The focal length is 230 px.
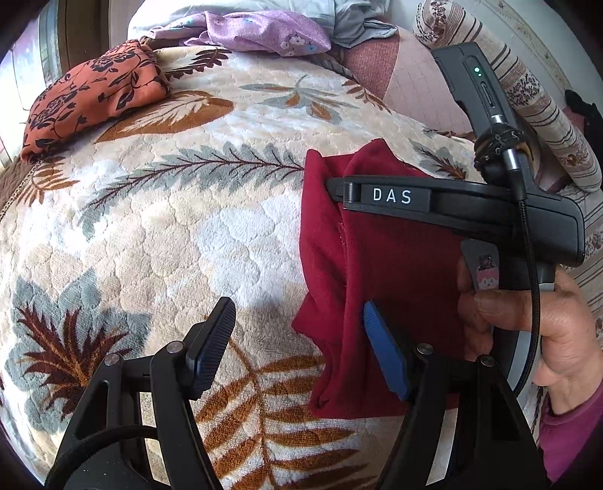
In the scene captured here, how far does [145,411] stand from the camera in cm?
8.6

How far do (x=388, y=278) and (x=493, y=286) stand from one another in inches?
2.79

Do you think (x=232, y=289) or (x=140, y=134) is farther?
(x=140, y=134)

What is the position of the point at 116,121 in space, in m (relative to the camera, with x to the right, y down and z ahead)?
(-0.230, -0.158, 0.193)

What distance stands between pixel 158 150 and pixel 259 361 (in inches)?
8.25

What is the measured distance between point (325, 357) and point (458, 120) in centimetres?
59.3

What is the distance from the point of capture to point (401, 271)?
0.149 meters

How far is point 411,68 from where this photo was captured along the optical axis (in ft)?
1.133

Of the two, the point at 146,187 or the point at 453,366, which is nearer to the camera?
the point at 453,366

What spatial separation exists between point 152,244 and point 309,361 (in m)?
0.133

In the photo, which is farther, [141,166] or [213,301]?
[141,166]

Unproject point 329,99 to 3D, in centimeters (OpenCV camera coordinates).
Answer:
(5.1, -23.8, 31.8)

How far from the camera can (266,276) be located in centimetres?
15.4

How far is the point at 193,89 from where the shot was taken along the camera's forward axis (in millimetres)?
254

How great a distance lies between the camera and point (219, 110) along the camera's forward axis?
0.764 feet

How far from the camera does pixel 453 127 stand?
1.380ft

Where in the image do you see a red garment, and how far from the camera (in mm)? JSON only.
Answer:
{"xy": [384, 286], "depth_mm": 142}

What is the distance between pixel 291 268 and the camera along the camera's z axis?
16.2 centimetres

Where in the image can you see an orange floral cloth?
(91,94)

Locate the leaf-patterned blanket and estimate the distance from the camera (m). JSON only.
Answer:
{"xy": [196, 234], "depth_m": 0.155}
